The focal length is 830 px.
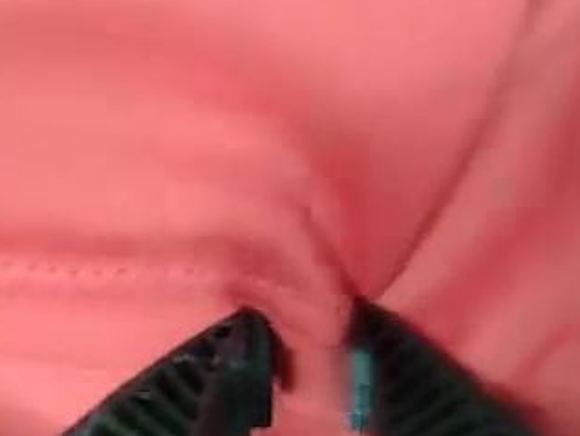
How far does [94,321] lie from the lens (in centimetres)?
12.2

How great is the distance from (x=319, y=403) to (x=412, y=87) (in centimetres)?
5.3

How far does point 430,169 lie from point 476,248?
0.01 metres

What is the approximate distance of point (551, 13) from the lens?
0.10m

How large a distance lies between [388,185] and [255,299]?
0.03 meters

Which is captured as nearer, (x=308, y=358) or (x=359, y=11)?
(x=359, y=11)

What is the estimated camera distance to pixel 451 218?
4.25 inches

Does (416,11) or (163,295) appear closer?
(416,11)

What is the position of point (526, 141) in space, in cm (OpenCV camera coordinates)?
(2.9, -0.9, 10.2)

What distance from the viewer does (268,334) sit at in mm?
119

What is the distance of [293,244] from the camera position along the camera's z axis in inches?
4.46

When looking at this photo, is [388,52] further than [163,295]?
No

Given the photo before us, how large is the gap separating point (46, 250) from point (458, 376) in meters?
0.06

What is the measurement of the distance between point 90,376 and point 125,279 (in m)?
0.02

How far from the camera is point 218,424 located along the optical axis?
111mm

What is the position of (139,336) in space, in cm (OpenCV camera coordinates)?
(-2.2, 1.7, 12.3)

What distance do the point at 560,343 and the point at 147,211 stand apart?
0.06 meters

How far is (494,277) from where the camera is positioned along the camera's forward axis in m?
0.11

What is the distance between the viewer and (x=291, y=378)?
125 millimetres

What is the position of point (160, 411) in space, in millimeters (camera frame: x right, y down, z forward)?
(-16, 24, 105)

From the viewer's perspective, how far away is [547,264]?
4.22 inches
